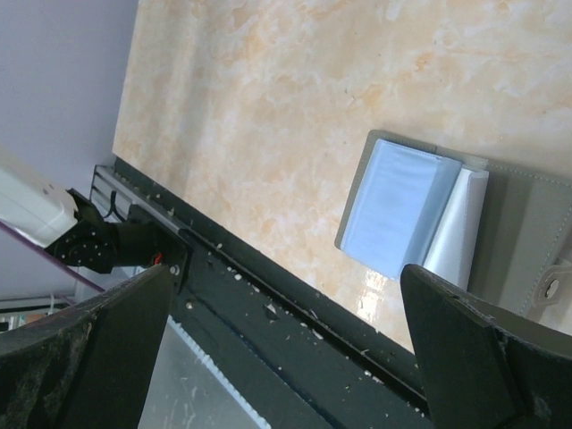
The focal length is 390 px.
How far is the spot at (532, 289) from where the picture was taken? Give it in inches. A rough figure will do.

~9 inches.

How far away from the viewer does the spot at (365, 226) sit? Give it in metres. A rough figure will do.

~0.30 metres.

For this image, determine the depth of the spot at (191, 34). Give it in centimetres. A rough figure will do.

~54 centimetres.

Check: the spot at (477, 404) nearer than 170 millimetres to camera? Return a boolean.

True

